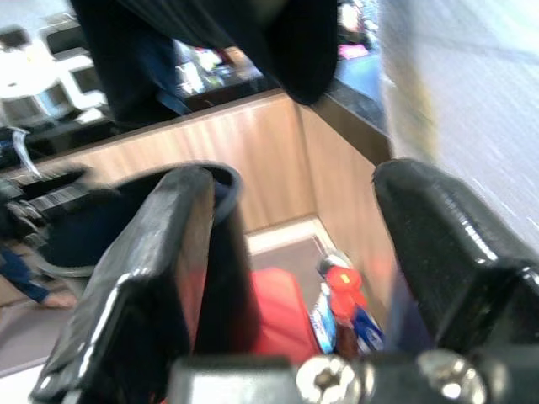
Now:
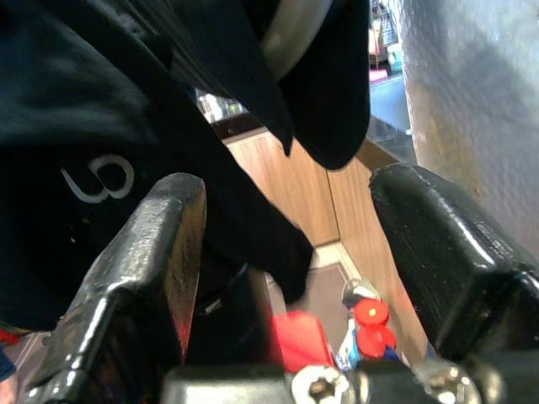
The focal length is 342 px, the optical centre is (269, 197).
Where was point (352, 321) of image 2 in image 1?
[326, 287]
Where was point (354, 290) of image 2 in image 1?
[328, 259]
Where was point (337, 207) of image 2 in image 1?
[314, 182]
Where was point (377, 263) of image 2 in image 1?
[351, 233]
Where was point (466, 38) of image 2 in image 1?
out of view
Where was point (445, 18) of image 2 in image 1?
out of view
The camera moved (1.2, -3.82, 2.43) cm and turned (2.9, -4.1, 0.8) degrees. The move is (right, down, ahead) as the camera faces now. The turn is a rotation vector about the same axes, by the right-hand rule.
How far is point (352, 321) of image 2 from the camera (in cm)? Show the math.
Same point in image 1: (326, 287)
Lens distortion: small
Corrected for the turn = (326, 287) rotated by (-2.9, 4.1, -0.8) degrees = (354, 306)
Parallax in y = 306 - 321 = -15 px
Pixels from centre = 306 - 197 = 109 px
Depth = (focal length × move down - pixels from centre × move ahead) / parallax = (342 × (-3.82) - 109 × 2.43) / (-15) = (-1306.44 - 264.87) / (-15) = -1571.31 / (-15) = 104.8 cm
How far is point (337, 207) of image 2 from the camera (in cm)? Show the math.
Same point in image 1: (314, 182)
Lens distortion: small
Corrected for the turn = (314, 182) rotated by (-2.9, 4.1, -0.8) degrees = (339, 198)
Parallax in y = 198 - 207 = -9 px, too small to triangulate
Depth ≈ 148.9 cm
